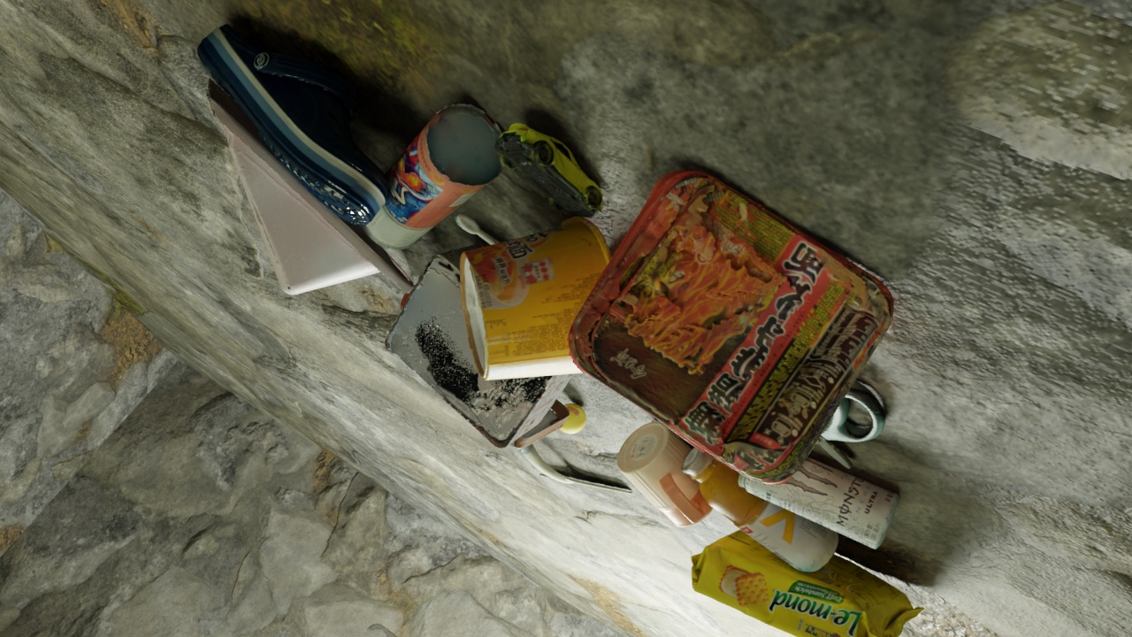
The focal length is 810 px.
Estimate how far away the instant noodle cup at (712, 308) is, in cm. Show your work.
Opposite edges: (614, 251), (843, 396)
Physical size across the view ≈ 19.4 cm
Size in pixels = sqrt((843 - 614)^2 + (396 - 251)^2) = 271 px
Distance = focal length * physical size / size in pixels = 810 * 19.4 / 271 = 58.0 cm
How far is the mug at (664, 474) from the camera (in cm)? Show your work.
Opposite edges: (627, 437), (710, 513)
Physical size across the view ≈ 13.3 cm
Size in pixels = sqrt((710 - 627)^2 + (513 - 437)^2) = 113 px
Distance = focal length * physical size / size in pixels = 810 * 13.3 / 113 = 95.3 cm
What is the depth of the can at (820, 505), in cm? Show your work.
Opposite edges: (739, 474), (885, 537)
Physical size across the view ≈ 15.9 cm
Size in pixels = sqrt((885 - 739)^2 + (537 - 474)^2) = 159 px
Distance = focal length * physical size / size in pixels = 810 * 15.9 / 159 = 81.0 cm
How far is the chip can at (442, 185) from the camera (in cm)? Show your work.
Opposite edges: (492, 119), (372, 240)
Physical size across the view ≈ 15.3 cm
Size in pixels = sqrt((492 - 372)^2 + (240 - 119)^2) = 170 px
Distance = focal length * physical size / size in pixels = 810 * 15.3 / 170 = 72.9 cm
